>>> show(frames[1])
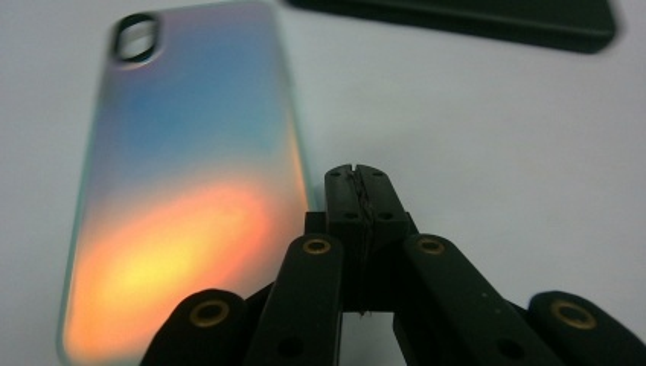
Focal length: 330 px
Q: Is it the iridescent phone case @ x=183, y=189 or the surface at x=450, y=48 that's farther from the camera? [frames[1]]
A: the surface at x=450, y=48
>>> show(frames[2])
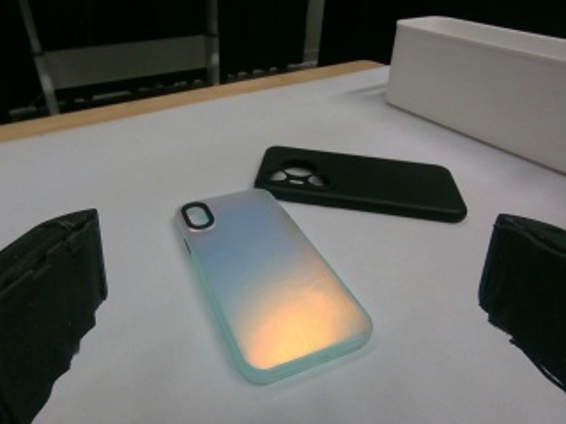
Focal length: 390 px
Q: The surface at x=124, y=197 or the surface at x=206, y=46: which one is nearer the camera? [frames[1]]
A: the surface at x=124, y=197
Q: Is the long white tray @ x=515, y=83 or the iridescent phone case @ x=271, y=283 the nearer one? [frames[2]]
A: the iridescent phone case
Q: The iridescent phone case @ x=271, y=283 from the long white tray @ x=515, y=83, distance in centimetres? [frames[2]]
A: 32 centimetres
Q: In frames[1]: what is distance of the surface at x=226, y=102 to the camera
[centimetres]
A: 14 centimetres
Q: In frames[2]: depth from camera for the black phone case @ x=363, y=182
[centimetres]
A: 32 centimetres
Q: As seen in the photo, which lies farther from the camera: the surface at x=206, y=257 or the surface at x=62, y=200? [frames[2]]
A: the surface at x=62, y=200
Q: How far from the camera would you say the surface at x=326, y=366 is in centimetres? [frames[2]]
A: 19 centimetres
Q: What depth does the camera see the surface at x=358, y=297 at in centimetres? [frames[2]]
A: 23 centimetres
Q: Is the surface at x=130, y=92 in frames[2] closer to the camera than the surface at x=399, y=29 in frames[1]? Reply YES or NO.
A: NO
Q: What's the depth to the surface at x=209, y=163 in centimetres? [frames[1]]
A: 12 centimetres
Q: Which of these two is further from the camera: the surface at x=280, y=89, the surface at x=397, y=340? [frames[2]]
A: the surface at x=280, y=89
